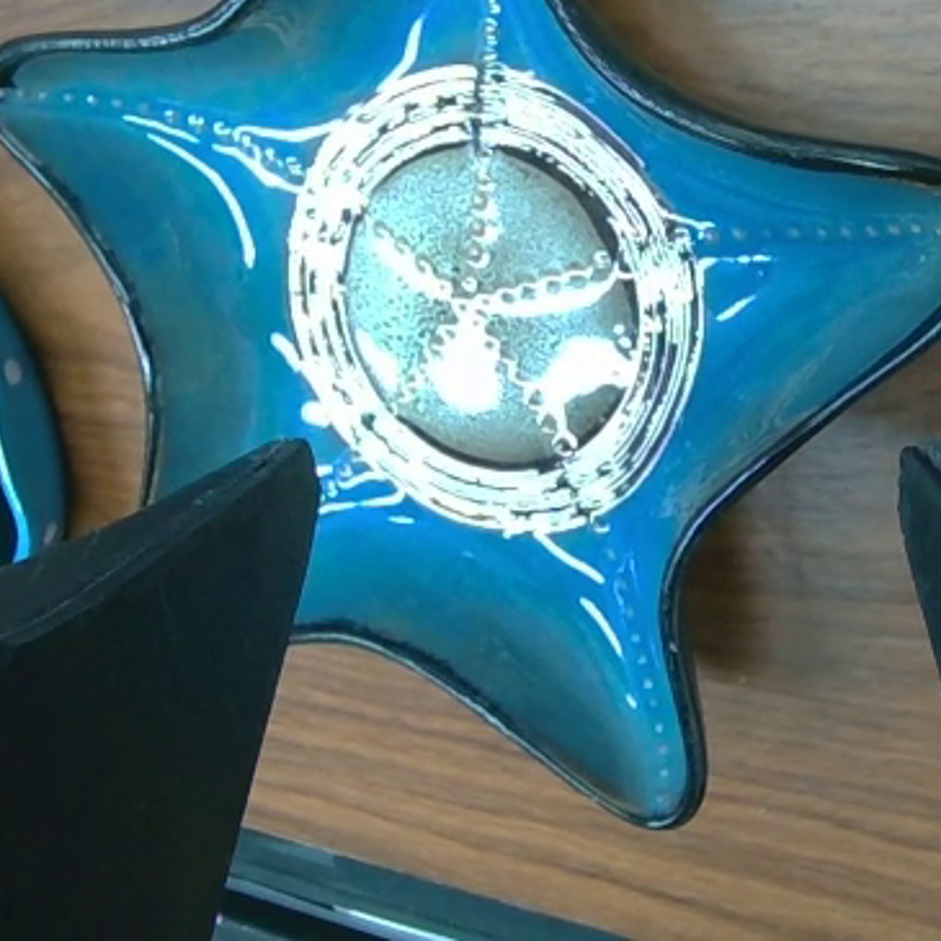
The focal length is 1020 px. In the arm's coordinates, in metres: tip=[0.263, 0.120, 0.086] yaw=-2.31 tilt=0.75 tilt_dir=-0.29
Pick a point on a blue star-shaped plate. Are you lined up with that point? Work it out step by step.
Blue star-shaped plate: pixel (403, 225)
Going straight down, the gripper lands at: (722, 365)
Offset right in the picture ~ -0.076 m
Offset up in the picture ~ 0.025 m
Picture right, in the arm's axes = (cos(yaw), sin(yaw)) = (cos(-2.31), sin(-2.31)) = (-0.674, -0.739)
Picture up, in the arm's axes = (-sin(yaw), cos(yaw)) = (0.739, -0.674)
Move = offset right * picture right + offset up * picture up = -0.076 * (-0.674, -0.739) + 0.025 * (0.739, -0.674) = (0.070, 0.039) m
New position = tip + move = (0.263, 0.120) + (0.070, 0.039) = (0.333, 0.159) m
Distance to move = sqrt(0.070**2 + 0.039**2) = 0.080 m
Lined up (within 0.02 m)? 0.080 >= 0.02, so no
